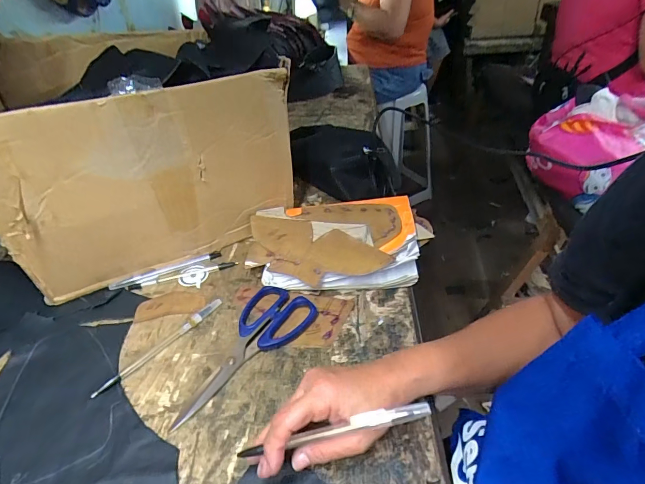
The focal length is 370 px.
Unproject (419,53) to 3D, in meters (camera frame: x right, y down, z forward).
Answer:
(0.371, -0.721, 1.433)

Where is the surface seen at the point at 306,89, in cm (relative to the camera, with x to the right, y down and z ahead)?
(-4.2, -41.1, 100.9)

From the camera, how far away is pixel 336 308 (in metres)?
0.451

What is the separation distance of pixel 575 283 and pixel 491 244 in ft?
4.882

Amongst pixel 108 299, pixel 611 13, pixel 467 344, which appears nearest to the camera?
pixel 467 344

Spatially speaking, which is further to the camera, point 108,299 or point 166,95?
point 108,299

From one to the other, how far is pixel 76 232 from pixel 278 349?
26.1cm

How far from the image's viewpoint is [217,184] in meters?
0.475

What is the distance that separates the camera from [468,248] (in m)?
1.658

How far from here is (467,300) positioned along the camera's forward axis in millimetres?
1483

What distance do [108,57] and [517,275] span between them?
1142 mm

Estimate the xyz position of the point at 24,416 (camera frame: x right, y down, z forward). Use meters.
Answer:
(-0.287, 0.169, 0.362)

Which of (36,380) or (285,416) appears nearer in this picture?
(285,416)

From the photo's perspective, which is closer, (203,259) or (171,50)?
(203,259)

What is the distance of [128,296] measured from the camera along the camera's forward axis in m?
0.482

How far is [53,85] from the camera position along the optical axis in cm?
59.2

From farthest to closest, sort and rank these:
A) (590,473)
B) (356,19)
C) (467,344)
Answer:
1. (356,19)
2. (467,344)
3. (590,473)

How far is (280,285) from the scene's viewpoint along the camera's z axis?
0.474 metres

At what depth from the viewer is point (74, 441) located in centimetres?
34.0

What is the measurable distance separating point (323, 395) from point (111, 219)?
31.7 centimetres

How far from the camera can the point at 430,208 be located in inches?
73.99

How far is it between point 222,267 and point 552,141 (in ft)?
2.679

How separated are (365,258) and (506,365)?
183 mm
